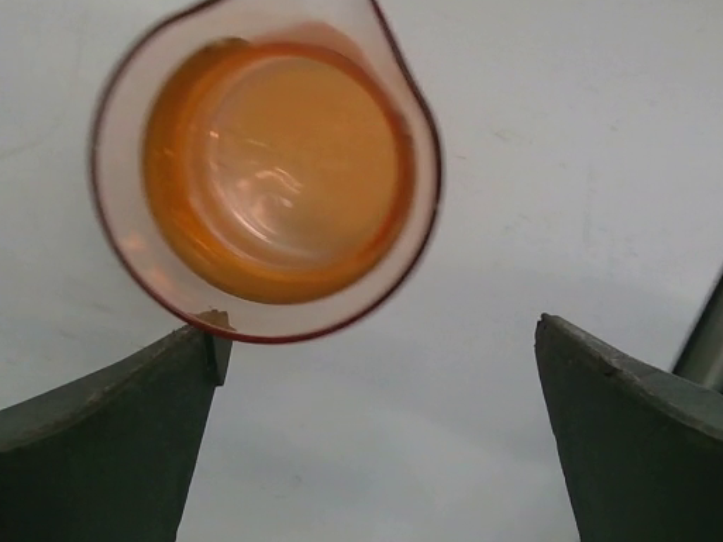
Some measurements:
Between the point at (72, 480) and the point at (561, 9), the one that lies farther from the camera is the point at (561, 9).
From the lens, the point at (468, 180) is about 24.2 centimetres away.
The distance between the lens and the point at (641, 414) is 9.0 centimetres.
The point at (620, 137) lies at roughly 23.9 centimetres from the camera.
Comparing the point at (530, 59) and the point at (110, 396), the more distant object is the point at (530, 59).
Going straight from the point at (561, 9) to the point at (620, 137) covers 6.1 centimetres.
